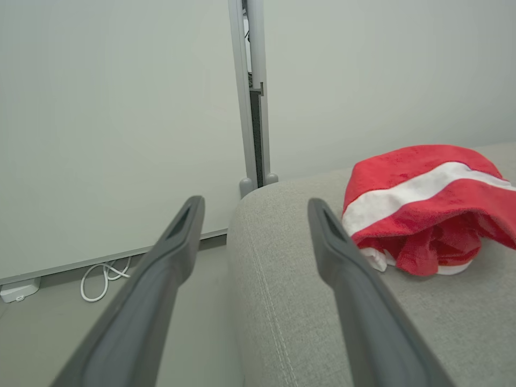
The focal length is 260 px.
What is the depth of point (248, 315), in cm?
30.2
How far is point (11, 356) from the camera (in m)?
0.576
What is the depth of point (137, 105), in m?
0.599
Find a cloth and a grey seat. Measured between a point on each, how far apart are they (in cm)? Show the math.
Cloth: pixel (431, 199), depth ≈ 22.5 cm
Grey seat: pixel (508, 317), depth ≈ 20.5 cm
Offset in the image plane ≈ 11.3 cm
Depth offset = 22.5 − 20.5 = 2.0 cm
Distance = √(offset in the image plane² + depth offset²) = √(11.3² + 2.0²) = 11.5 cm
